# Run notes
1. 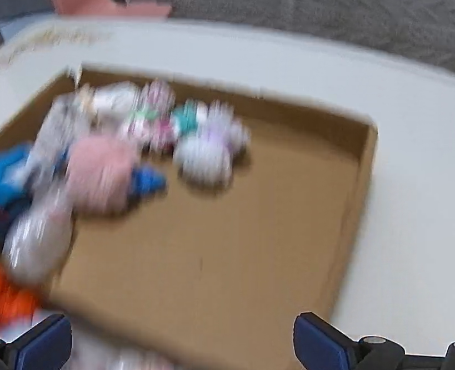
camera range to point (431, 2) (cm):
91.6
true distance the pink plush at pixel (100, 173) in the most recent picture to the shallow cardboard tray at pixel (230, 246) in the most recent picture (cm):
11.1
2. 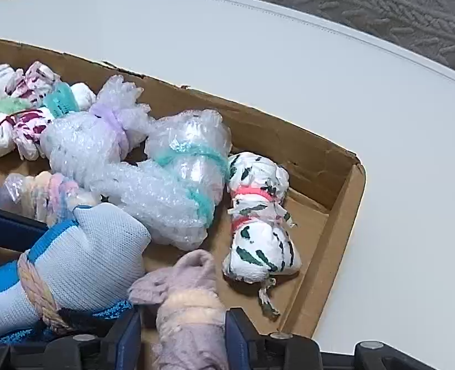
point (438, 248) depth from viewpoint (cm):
21.9
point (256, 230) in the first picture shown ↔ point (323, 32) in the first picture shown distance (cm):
97.0
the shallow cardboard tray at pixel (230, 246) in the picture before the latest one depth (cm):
29.8
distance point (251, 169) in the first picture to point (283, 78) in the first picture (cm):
15.3
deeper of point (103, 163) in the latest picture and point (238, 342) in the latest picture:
point (103, 163) in the latest picture
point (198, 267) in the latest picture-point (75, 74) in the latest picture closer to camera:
point (198, 267) in the latest picture
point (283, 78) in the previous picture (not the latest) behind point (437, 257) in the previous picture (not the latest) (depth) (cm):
17.0
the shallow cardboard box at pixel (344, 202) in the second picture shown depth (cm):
17.0
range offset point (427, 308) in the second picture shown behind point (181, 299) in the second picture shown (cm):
5.5
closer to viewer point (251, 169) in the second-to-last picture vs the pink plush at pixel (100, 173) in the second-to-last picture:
pink plush at pixel (100, 173) in the second-to-last picture
